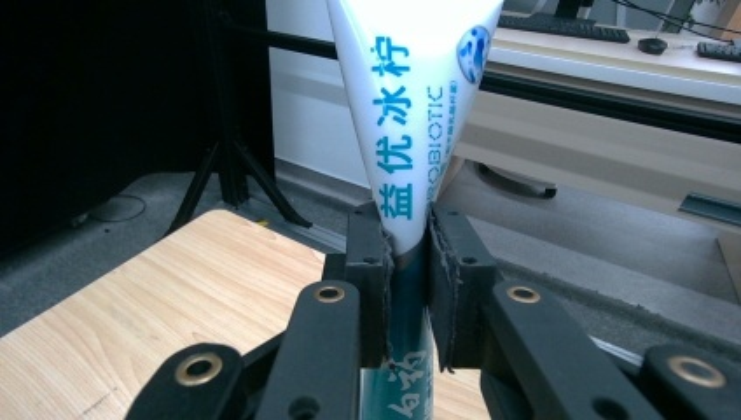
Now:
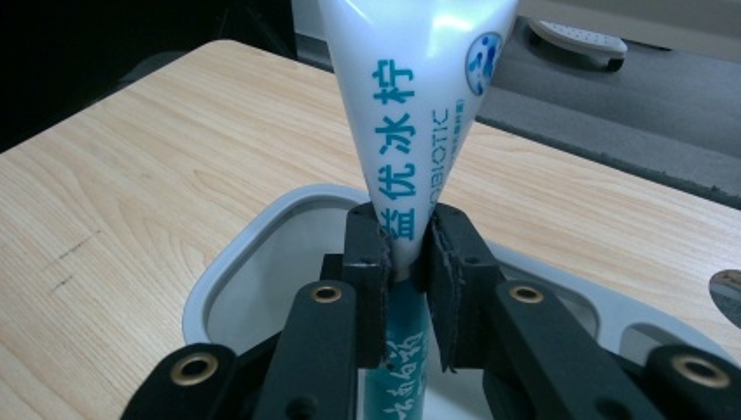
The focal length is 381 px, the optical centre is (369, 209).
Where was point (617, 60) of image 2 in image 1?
[551, 189]
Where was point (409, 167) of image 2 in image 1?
moved
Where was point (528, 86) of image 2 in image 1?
[479, 210]
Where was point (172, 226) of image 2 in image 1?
hidden
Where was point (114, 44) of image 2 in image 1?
[111, 169]
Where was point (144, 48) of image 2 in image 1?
[137, 171]
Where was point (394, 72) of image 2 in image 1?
moved
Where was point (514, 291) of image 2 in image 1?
on the gripper
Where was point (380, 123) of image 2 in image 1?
moved
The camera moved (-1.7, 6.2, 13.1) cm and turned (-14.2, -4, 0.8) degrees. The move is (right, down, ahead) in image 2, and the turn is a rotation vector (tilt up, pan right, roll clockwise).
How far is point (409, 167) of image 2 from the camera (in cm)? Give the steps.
Match in image 1: it moved, so can't triangulate
Estimated depth ≈ 7.8 cm
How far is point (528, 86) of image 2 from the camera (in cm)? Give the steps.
Match in image 1: (479, 210)
Lens distortion: small
Corrected for the turn = (479, 210) rotated by (14.2, 4, -0.8) degrees = (512, 111)
Disparity in y = 111 − 86 = 25 px
Pixels from centre = 111 − 209 = -98 px
Depth = (focal length × move down − pixels from centre × move ahead) / disparity = (381 × 6.2 − (-98) × 13.1) / 25 = (2362.2 − (-1283.8)) / 25 = 3646 / 25 = 145.8 cm
